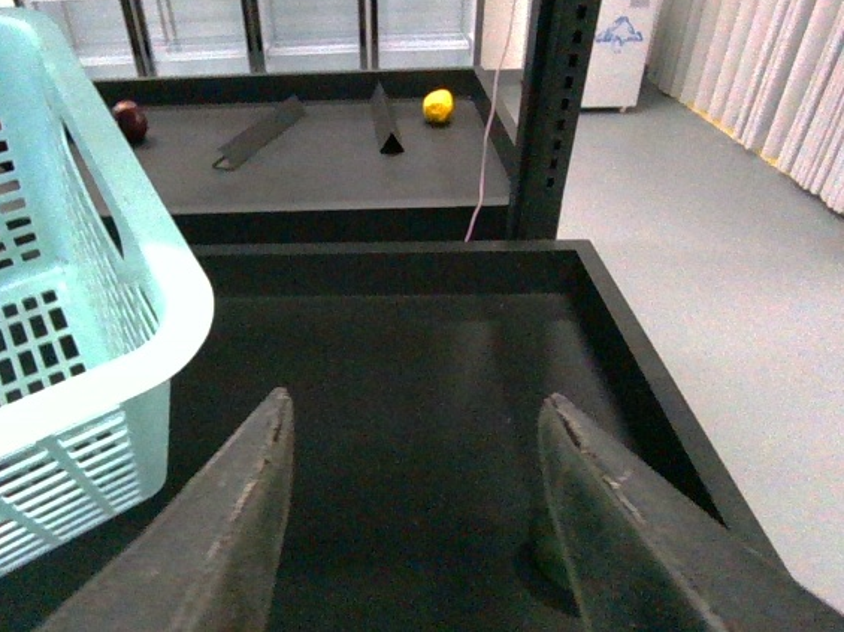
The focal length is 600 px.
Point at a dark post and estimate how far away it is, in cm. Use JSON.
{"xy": [560, 63], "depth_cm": 66.8}
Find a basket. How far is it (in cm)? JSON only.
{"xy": [23, 287], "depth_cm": 42.2}
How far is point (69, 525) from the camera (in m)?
0.294
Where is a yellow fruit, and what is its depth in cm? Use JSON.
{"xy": [441, 105], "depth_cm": 126.6}
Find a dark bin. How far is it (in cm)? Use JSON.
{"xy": [605, 287], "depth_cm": 71.0}
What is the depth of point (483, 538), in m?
0.502
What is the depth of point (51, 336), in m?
0.411
